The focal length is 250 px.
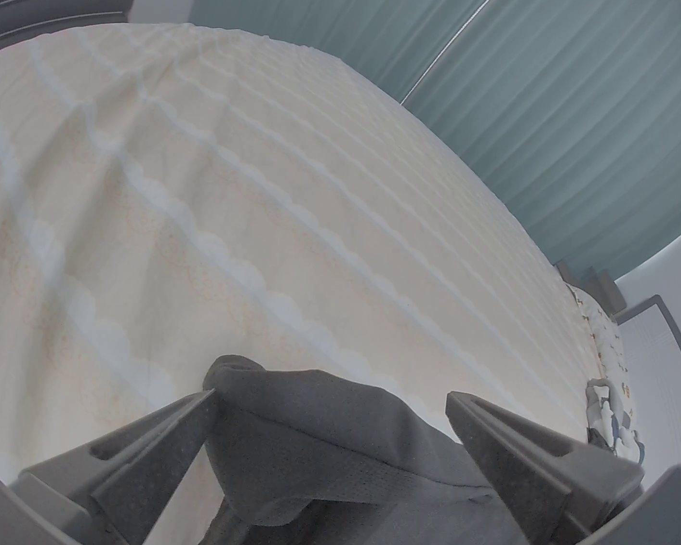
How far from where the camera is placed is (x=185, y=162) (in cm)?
15.6

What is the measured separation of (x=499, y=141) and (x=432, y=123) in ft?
1.18

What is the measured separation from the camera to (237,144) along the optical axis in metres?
0.20

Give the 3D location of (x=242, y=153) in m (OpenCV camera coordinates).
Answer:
(-0.085, -0.104, 0.197)

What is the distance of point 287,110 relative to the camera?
0.29 metres

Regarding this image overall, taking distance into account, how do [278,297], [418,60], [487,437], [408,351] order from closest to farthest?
[487,437]
[278,297]
[408,351]
[418,60]

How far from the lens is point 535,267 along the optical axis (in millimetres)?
676

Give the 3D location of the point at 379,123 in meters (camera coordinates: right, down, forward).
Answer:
(0.088, -0.327, 0.499)

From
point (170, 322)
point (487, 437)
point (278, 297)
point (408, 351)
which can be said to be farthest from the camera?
point (408, 351)

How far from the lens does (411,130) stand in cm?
64.8

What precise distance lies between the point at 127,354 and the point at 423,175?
490 millimetres

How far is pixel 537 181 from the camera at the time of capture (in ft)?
3.56

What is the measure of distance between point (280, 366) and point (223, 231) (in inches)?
3.54

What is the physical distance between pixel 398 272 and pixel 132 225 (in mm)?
206

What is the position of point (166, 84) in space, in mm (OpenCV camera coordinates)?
(-181, -201, 190)

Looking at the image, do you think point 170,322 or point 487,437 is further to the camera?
point 170,322

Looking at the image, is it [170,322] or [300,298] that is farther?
[300,298]

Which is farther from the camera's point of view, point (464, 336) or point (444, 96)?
point (444, 96)

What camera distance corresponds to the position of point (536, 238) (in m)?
1.25

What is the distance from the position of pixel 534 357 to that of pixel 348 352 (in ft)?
1.16

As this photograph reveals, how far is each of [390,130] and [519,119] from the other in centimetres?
99.1

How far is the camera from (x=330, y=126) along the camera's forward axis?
335 millimetres

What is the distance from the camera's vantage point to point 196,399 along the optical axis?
78 millimetres
